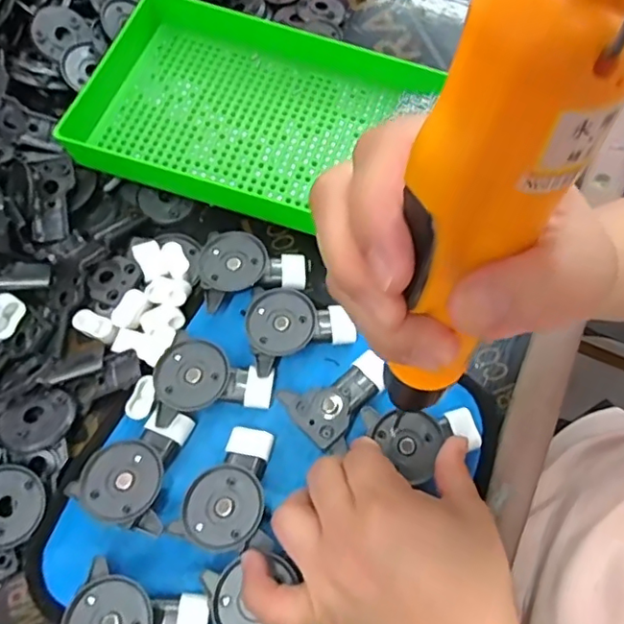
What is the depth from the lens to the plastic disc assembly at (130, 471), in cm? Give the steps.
Opposite edges: (155, 410), (115, 526)
Actual span across the line of sight ≈ 6.9 cm
Apparent span = √((155 − 115)² + (526 − 410)²) = 123 px
Focal length ≈ 570 px
Depth = focal length × actual span / apparent span = 570 × 6.9 / 123 = 32.0 cm
